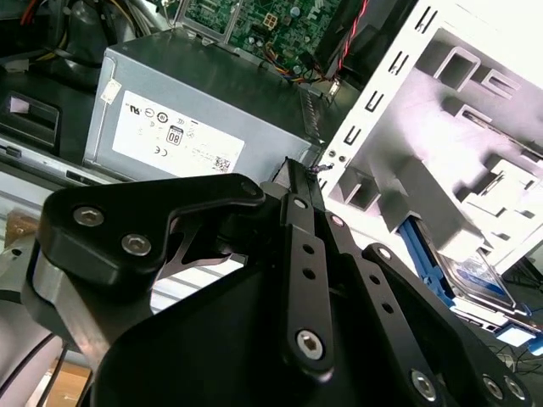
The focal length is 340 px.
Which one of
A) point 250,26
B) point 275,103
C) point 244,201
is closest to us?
point 244,201

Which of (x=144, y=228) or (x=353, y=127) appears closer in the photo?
(x=144, y=228)

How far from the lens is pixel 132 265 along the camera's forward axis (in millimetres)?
68

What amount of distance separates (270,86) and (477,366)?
9.66 inches

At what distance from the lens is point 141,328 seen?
0.061m

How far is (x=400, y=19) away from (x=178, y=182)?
5.65 inches

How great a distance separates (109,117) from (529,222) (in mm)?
488

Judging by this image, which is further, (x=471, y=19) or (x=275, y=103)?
(x=471, y=19)

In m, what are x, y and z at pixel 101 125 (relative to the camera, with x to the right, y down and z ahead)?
(-0.106, -0.048, 0.210)

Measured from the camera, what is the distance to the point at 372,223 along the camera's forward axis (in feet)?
1.414

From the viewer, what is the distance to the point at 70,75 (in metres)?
0.335

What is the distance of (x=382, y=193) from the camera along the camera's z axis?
1.314 ft

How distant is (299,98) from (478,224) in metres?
0.294

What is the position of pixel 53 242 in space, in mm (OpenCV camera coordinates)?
(-45, 8, 69)

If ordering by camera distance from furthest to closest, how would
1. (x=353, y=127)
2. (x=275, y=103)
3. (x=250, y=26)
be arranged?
(x=250, y=26)
(x=275, y=103)
(x=353, y=127)

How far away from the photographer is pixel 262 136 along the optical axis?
21.0 cm

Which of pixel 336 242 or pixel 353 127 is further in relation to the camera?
pixel 353 127

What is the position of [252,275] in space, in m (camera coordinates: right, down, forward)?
(-0.005, 0.019, 0.087)

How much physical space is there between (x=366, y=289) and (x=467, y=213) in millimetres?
388

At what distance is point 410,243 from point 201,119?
25.8cm

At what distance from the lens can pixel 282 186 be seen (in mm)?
143

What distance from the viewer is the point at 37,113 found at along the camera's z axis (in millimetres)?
212

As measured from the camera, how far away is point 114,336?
6.5 cm
